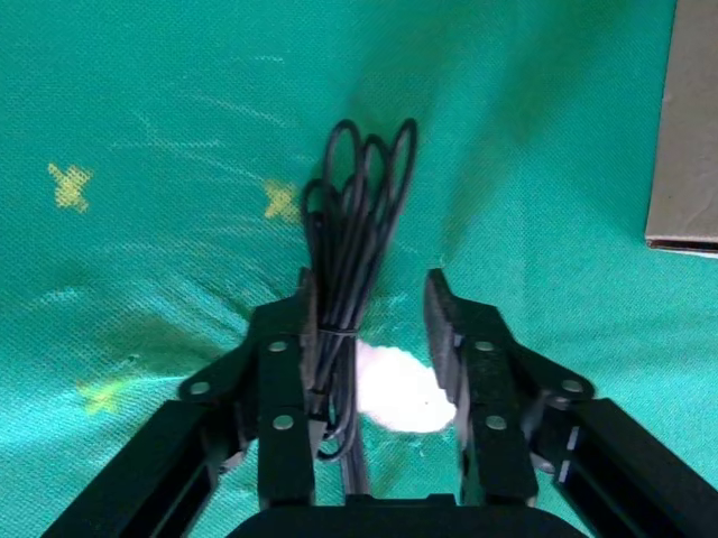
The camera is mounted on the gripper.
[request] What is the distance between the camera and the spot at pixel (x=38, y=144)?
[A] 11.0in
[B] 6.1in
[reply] B
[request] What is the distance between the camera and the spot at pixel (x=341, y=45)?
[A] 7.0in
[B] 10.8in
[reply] A
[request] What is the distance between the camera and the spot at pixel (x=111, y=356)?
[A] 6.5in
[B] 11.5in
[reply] A
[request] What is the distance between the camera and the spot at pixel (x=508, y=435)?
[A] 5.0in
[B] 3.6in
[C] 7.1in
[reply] B
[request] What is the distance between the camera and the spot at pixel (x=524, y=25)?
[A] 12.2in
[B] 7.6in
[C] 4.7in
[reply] B
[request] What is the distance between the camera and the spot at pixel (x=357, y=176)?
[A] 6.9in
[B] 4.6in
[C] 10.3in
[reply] A
